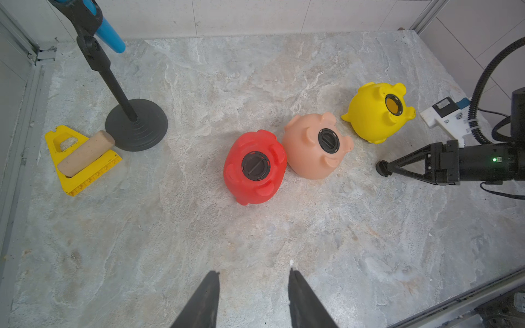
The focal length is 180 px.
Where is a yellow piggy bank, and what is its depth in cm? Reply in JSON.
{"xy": [378, 114], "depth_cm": 37.5}
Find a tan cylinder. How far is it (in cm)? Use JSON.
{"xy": [99, 144], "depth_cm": 30.7}
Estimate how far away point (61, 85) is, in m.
0.383
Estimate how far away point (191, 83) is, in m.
0.427
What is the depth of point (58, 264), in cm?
27.3
